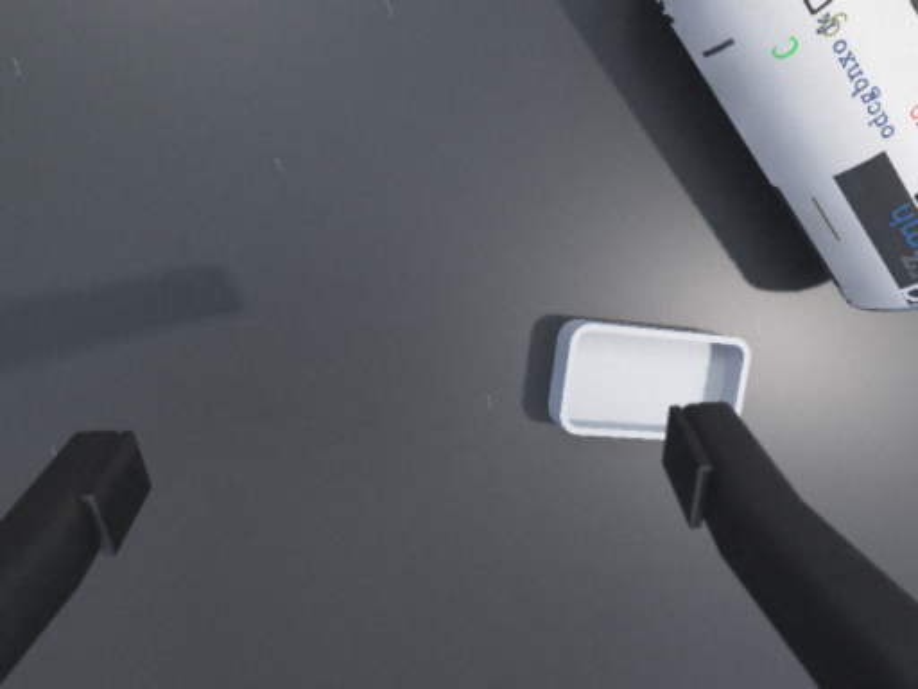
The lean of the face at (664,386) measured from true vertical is 90°.
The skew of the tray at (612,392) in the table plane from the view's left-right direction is 7°.
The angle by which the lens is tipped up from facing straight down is 16°.
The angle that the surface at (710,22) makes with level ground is 75°.
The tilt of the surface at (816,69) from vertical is 52°.
